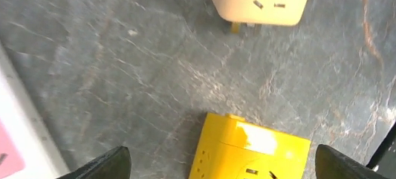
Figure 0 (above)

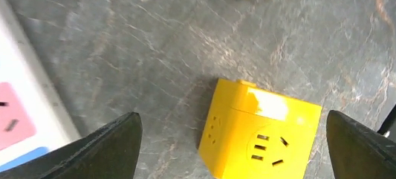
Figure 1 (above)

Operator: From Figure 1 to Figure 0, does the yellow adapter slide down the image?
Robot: yes
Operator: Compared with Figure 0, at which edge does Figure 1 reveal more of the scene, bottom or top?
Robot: bottom
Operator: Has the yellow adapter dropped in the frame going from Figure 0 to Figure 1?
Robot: no
